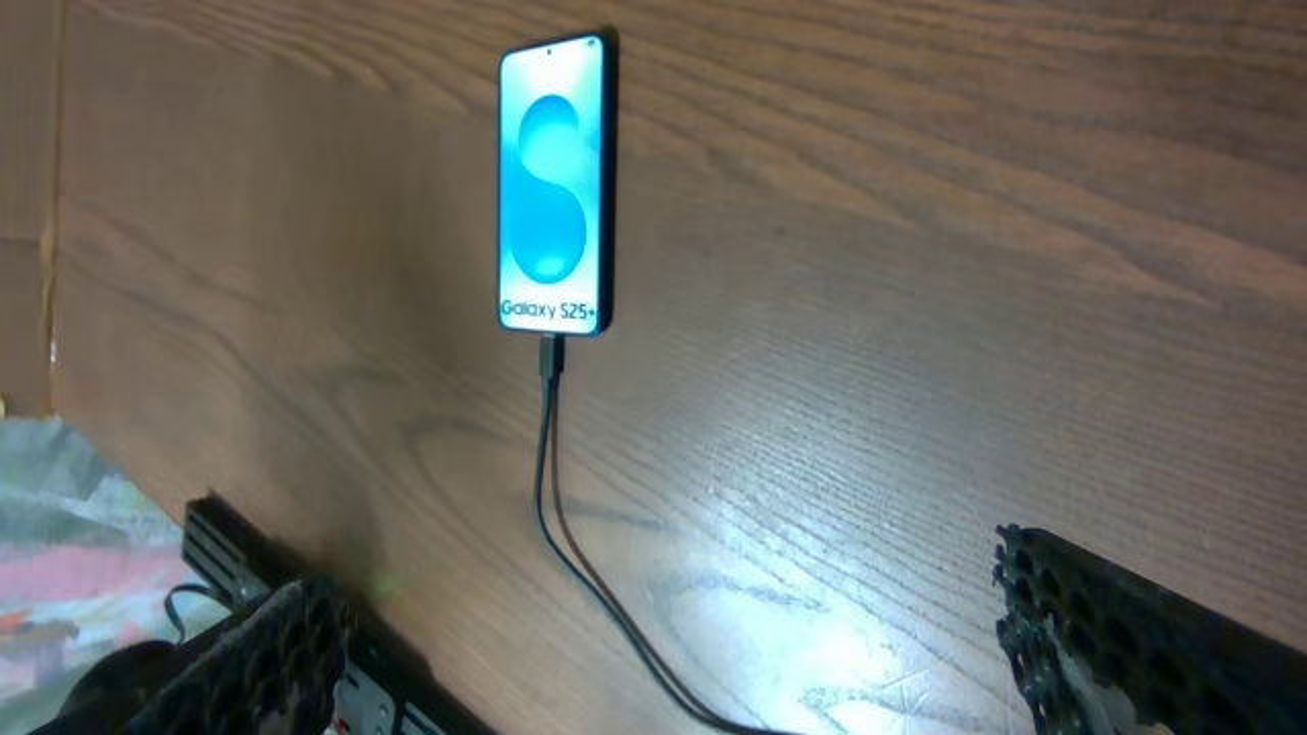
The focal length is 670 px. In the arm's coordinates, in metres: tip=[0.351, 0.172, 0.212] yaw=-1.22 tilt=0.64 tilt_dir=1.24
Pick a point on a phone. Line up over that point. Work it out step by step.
Phone: at (560, 72)
Going straight down, the gripper lands at: (904, 425)
Error right in the image ≈ -0.175 m
Error up in the image ≈ 0.177 m
Image right, in the arm's axes = (cos(yaw), sin(yaw)) = (cos(-1.22), sin(-1.22)) = (0.344, -0.939)
Image up, in the arm's axes = (-sin(yaw), cos(yaw)) = (0.939, 0.344)
Move = error right × image right + error up × image up = -0.175 × (0.344, -0.939) + 0.177 × (0.939, 0.344) = (0.106, 0.225) m
Target = tip + move = (0.351, 0.172) + (0.106, 0.225) = (0.457, 0.397) m
Distance to move = √(0.106² + 0.225²) = 0.249 m
Already lined up (within 0.02 m)? 0.249 ≥ 0.02, so no
